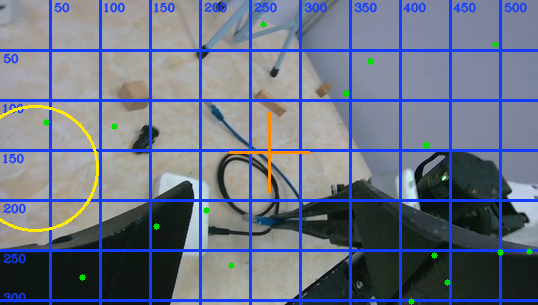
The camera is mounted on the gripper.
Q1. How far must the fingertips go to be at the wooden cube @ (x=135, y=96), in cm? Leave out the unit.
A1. 31.3

